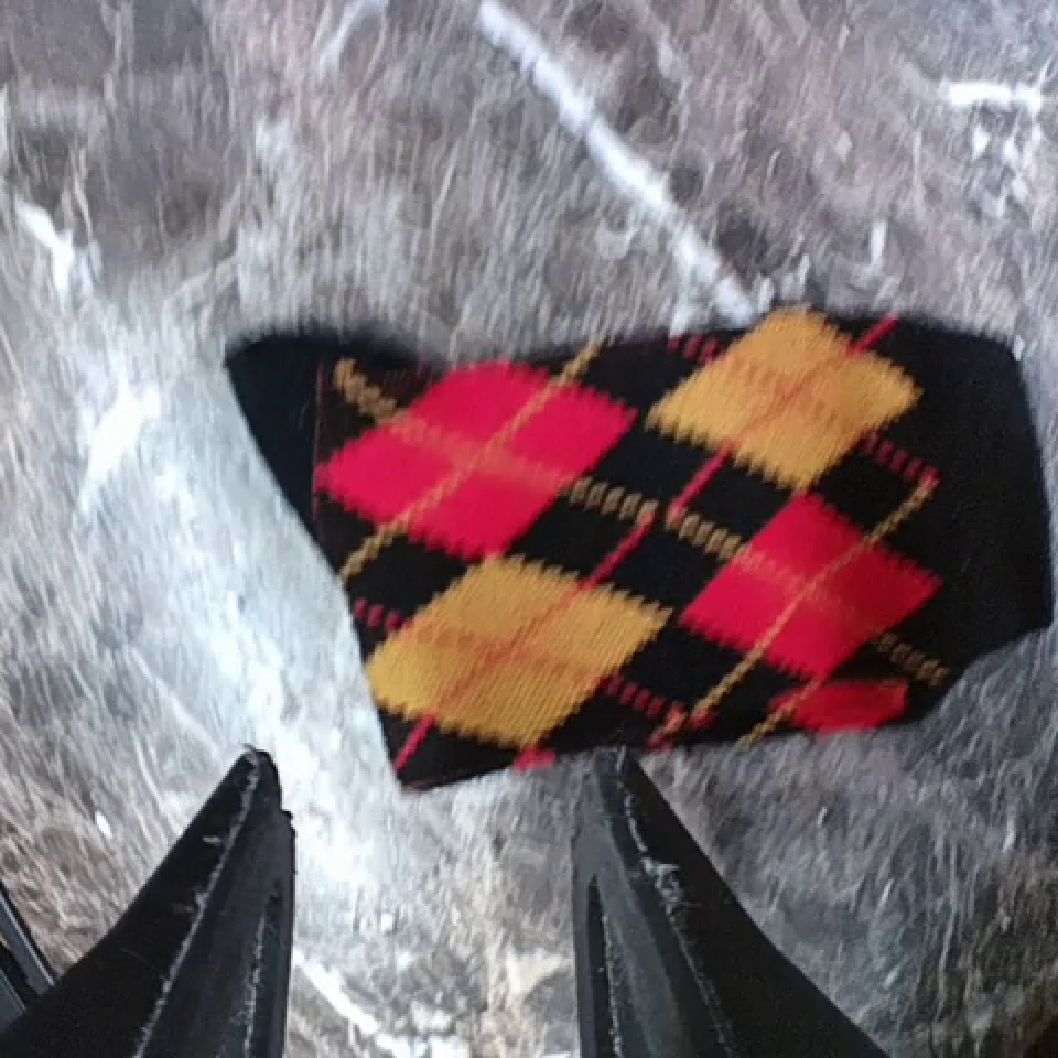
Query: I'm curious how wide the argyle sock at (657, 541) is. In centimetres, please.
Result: Roughly 9.0 cm.
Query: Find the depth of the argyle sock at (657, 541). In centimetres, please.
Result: The camera is 15.8 cm from the argyle sock at (657, 541).
